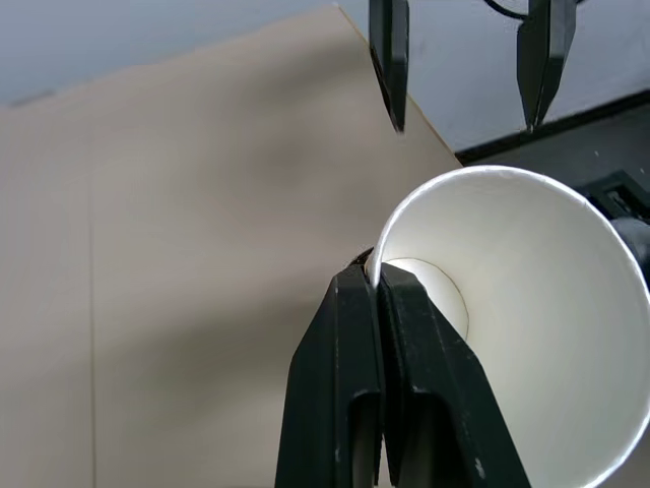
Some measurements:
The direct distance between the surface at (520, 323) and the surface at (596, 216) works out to 5.1cm.
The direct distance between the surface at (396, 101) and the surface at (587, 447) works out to 13.5cm.
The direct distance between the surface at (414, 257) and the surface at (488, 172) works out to 6.7cm.
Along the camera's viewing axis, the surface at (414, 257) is 14.9cm out.
